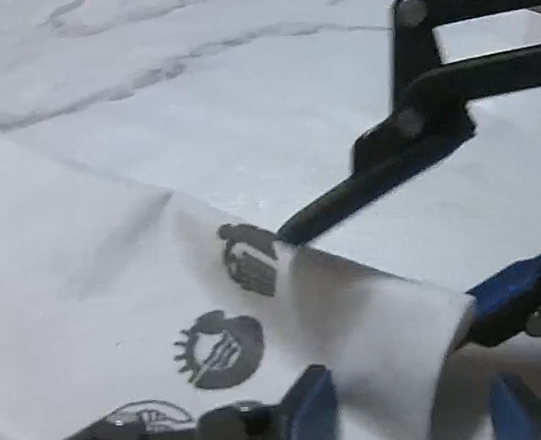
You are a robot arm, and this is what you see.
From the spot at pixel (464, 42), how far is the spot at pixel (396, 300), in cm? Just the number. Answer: 28.7
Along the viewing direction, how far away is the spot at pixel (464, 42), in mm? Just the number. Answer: 383
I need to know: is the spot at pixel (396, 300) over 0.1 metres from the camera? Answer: yes
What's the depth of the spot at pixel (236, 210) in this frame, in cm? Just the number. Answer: 24.8
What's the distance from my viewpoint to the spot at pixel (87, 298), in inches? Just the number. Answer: 7.7
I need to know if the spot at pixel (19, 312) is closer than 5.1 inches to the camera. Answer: no
